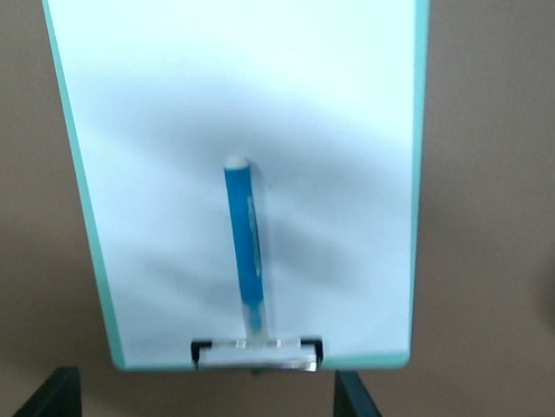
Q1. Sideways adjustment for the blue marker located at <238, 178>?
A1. 11 millimeters right

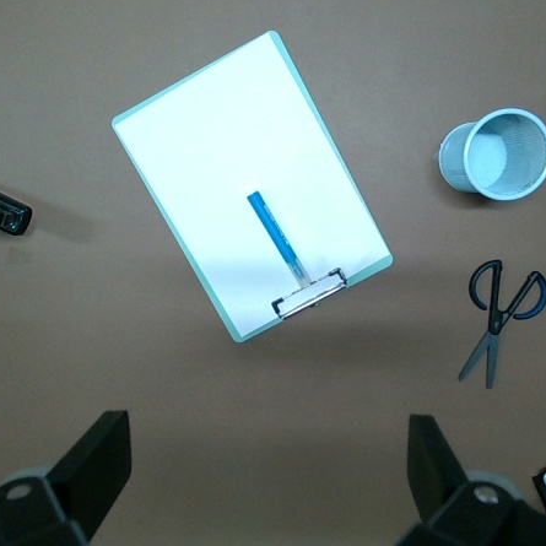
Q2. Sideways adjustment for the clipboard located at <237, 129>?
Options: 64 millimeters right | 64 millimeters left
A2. 64 millimeters left

